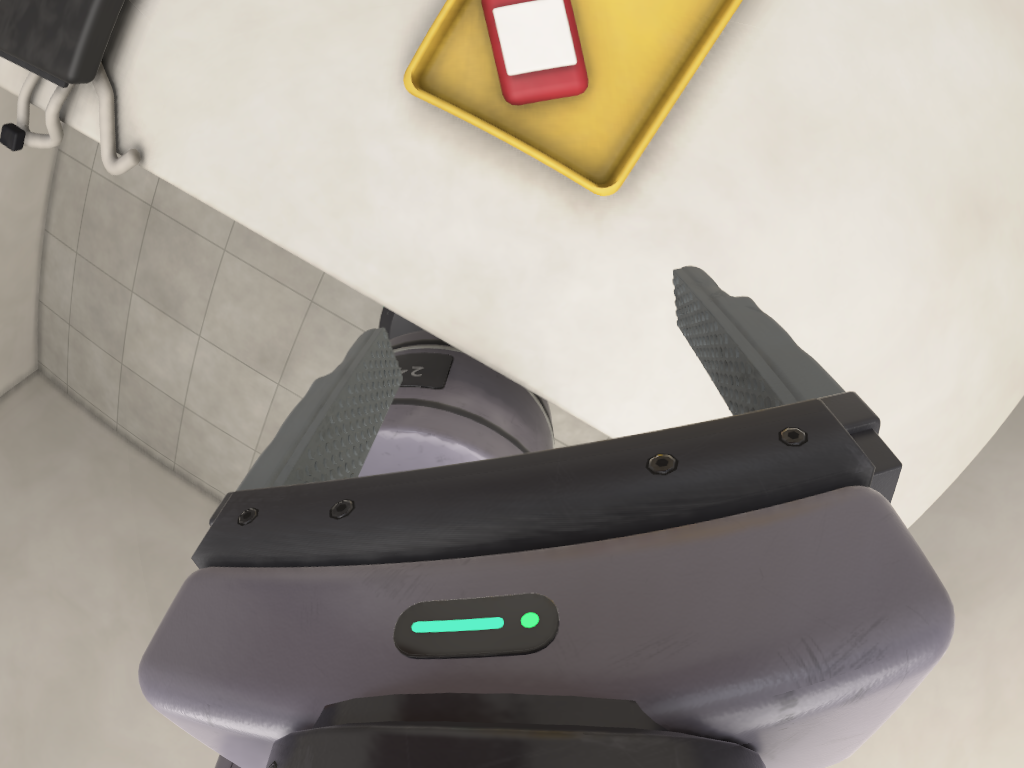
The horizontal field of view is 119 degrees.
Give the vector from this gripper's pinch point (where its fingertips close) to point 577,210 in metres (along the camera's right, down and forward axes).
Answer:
(0.058, -0.149, 0.278)

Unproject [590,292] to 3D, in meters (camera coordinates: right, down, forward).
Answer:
(0.082, -0.095, 0.503)

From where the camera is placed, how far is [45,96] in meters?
0.37

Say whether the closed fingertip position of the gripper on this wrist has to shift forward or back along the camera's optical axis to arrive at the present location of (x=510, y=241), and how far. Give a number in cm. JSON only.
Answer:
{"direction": "forward", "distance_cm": 29.7}

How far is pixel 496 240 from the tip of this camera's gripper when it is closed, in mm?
322

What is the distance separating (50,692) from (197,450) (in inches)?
41.61

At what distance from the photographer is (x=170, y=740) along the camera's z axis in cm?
91.9

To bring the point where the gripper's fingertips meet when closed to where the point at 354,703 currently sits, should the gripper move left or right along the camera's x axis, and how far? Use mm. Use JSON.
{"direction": "left", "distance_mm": 23}

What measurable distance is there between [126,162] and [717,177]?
2.165ft

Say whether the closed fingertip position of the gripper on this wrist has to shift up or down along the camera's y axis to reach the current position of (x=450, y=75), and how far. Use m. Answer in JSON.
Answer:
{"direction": "up", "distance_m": 0.266}

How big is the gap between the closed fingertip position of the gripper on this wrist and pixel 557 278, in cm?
32.7

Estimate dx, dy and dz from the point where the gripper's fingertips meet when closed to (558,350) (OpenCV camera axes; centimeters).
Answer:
(4.4, -1.4, 35.1)

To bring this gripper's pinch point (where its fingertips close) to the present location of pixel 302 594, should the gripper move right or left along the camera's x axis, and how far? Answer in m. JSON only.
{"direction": "left", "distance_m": 0.036}

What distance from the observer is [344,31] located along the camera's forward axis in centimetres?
37.9

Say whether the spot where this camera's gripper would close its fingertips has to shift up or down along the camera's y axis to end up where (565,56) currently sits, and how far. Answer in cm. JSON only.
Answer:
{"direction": "up", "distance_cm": 25.7}

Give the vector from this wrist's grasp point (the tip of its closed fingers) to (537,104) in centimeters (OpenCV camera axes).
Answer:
(1.6, -23.7, 22.2)

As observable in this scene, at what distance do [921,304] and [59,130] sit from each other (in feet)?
3.82

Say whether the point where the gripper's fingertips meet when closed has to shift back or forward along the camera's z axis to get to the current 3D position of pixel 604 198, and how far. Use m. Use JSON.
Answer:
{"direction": "forward", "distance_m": 0.271}

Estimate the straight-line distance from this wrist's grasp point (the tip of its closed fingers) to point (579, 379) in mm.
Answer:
374

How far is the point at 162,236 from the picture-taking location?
120.3 cm
